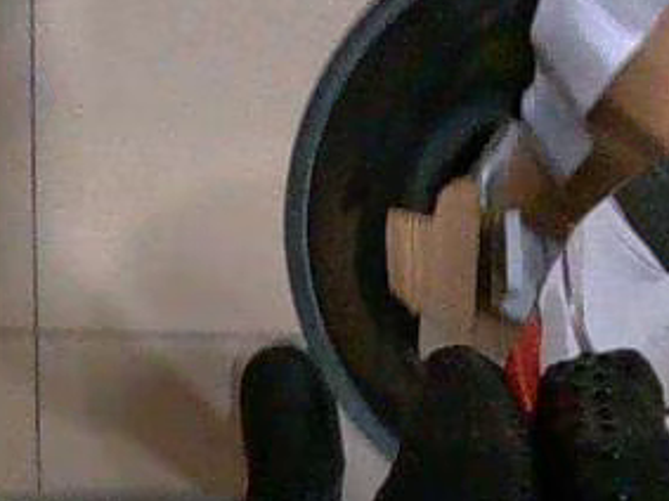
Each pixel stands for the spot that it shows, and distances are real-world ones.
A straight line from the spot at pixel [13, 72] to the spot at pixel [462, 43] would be 13.7 inches long.
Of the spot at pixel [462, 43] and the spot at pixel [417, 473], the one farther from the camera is the spot at pixel [462, 43].
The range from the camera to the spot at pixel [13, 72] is 27.1 inches.
